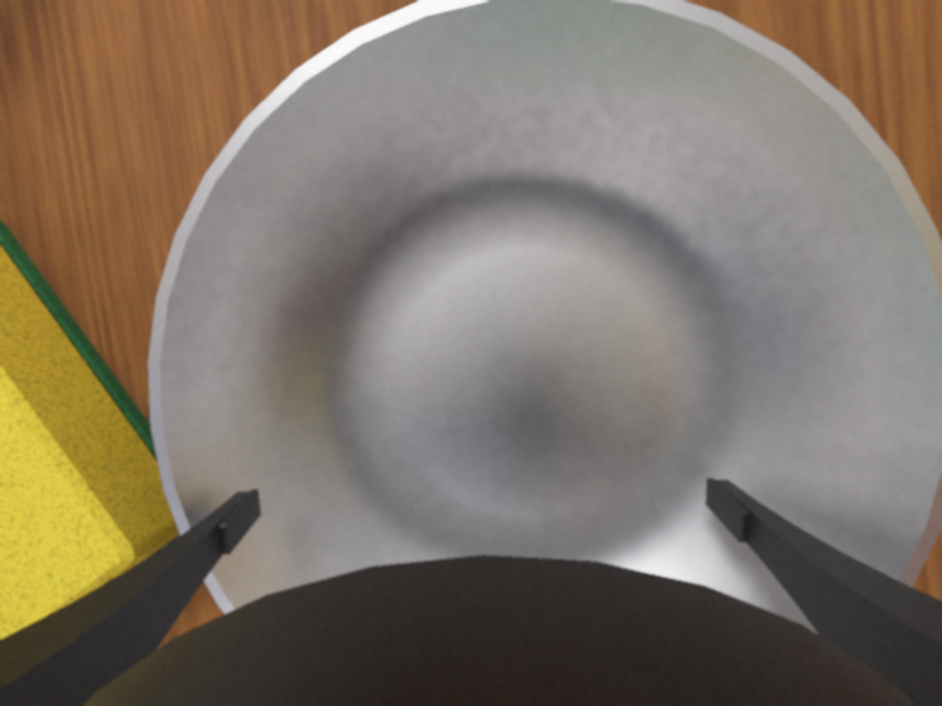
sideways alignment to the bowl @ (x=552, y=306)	right: 19 mm
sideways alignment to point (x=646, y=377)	right: 45 mm
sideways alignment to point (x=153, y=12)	left: 95 mm
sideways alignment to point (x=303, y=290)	left: 47 mm
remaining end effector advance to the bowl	28 mm
